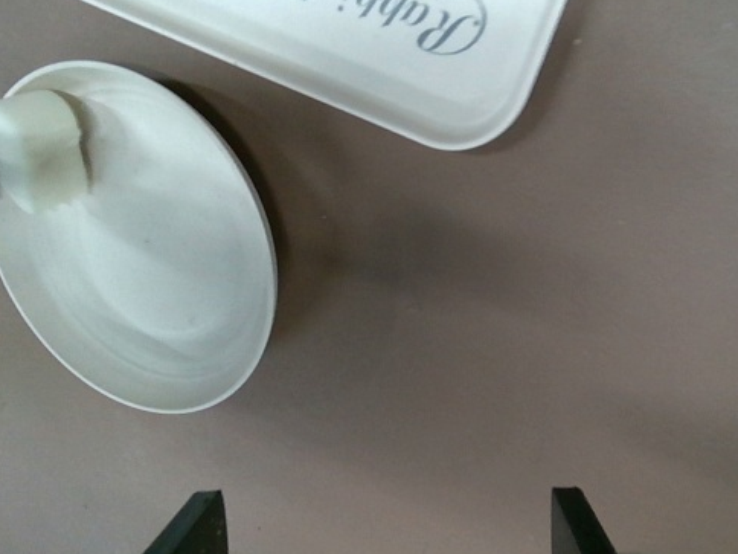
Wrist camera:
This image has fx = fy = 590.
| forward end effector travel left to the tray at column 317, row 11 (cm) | 12.1 |
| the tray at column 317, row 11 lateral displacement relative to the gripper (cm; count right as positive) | -3.7 |
